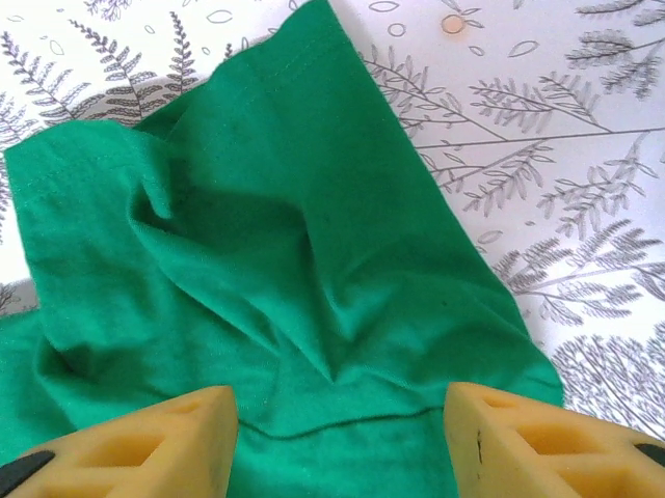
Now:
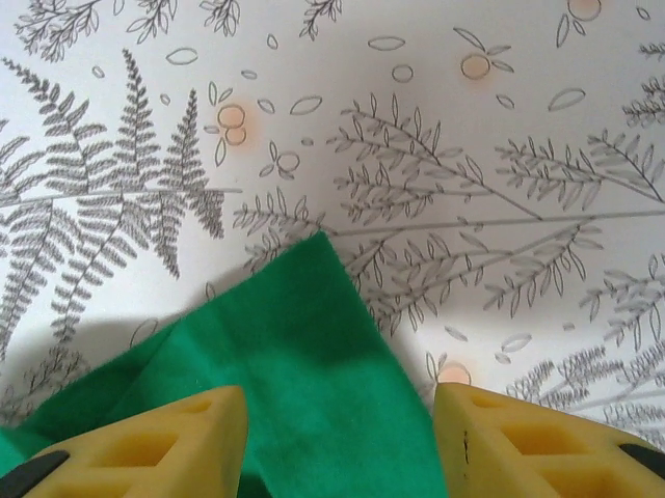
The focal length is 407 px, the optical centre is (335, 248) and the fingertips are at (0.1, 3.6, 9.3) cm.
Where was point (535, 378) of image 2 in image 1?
[506, 264]
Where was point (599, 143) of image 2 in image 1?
[548, 82]
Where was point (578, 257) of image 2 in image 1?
[535, 169]
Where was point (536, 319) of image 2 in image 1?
[505, 218]
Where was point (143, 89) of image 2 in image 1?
[188, 43]
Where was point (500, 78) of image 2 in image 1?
[472, 33]
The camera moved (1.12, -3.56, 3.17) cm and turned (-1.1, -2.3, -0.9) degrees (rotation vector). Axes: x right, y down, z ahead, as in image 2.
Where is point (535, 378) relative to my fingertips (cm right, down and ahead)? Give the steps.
In image 1: (506, 264)
Lens distortion: small
Corrected for the turn = (506, 264) rotated by (1.1, 2.3, 0.9) degrees = (525, 259)
Disparity in y = 259 - 378 = -119 px
Pixels from centre = 259 - 248 = 11 px
Depth = (focal length × move down - pixels from centre × move ahead) / disparity = (407 × (-3.56) - 11 × 3.17) / (-119) = (-1448.92 - 34.87) / (-119) = -1483.79 / (-119) = 12.5 cm
Right of the camera = (x - centre x) × depth / focal length = (535 - 335) × 12.5 / 407 = 6.1 cm
Down from the camera = (y - centre y) × depth / focal length = (378 - 248) × 12.5 / 407 = 4.0 cm
Offset = (right, down, depth) - fingertips = (6.1, 4.0, 12.5) - (0.1, 3.6, 9.3) = (6.0, 0.4, 3.2) cm
Would closing now pinch that exact spot? no
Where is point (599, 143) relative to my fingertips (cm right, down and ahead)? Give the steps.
In image 1: (548, 82)
Lens distortion: small
Corrected for the turn = (548, 82) rotated by (1.1, 2.3, 0.9) degrees = (574, 73)
Disparity in y = 73 - 143 = -70 px
Pixels from centre = 73 - 248 = -175 px
Depth = (focal length × move down - pixels from centre × move ahead) / disparity = (407 × (-3.56) - (-175) × 3.17) / (-70) = (-1448.92 - (-554.75)) / (-70) = -894.17 / (-70) = 12.8 cm
Right of the camera = (x - centre x) × depth / focal length = (599 - 335) × 12.8 / 407 = 8.3 cm
Down from the camera = (y - centre y) × depth / focal length = (143 - 248) × 12.8 / 407 = -3.3 cm
Offset = (right, down, depth) - fingertips = (8.3, -3.3, 12.8) - (0.1, 3.6, 9.3) = (8.2, -6.9, 3.5) cm
Would closing now pinch that exact spot? no
